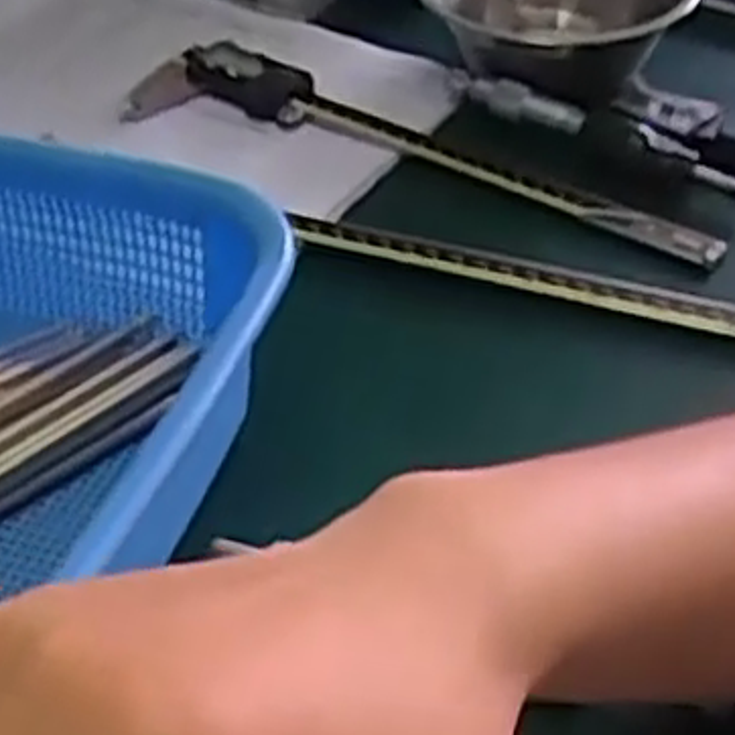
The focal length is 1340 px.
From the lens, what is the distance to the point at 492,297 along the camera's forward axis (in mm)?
501

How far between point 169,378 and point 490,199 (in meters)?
0.179

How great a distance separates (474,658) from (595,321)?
28.4cm

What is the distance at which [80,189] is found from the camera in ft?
1.495

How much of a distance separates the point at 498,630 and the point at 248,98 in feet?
1.395

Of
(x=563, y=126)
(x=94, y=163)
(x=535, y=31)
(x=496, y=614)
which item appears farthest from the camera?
(x=535, y=31)

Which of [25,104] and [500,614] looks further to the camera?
[25,104]

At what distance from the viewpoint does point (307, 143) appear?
23.60 inches

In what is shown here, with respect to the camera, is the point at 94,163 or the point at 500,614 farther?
the point at 94,163

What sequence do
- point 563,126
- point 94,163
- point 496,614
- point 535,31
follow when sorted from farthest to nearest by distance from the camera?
point 535,31, point 563,126, point 94,163, point 496,614

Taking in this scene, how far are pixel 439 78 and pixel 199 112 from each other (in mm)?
112

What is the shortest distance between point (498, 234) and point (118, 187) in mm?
170

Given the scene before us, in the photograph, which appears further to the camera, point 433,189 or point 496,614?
point 433,189

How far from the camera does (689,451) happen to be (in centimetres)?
30.8

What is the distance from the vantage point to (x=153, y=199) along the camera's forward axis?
449mm

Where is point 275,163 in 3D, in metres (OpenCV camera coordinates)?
(-0.042, -0.092, 0.605)

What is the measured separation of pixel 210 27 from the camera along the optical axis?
68.1cm

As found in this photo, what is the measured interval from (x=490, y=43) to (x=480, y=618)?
1.333 ft

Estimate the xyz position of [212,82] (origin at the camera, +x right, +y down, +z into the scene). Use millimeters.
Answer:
(-72, -132, 615)

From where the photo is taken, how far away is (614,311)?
0.491 metres

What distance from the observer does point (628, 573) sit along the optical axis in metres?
0.254

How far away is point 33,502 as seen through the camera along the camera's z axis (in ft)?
1.402

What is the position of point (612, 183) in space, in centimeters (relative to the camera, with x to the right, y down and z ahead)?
(10.0, -7.5, 54.5)
